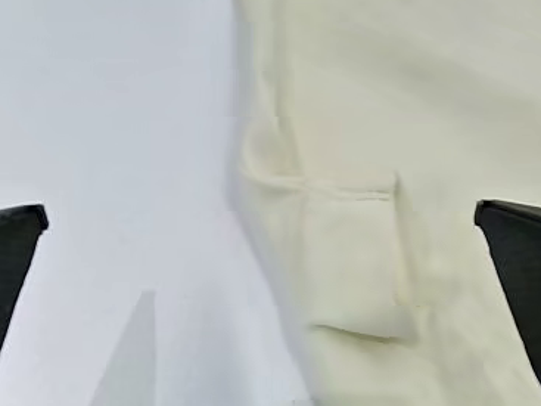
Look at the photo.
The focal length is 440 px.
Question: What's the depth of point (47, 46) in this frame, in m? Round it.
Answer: 0.22 m

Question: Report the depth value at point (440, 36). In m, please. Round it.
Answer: 0.26 m

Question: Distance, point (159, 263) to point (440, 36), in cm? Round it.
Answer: 20 cm

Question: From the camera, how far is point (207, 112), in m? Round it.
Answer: 0.21 m

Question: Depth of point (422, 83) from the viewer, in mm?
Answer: 241 mm

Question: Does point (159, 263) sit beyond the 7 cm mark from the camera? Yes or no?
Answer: yes

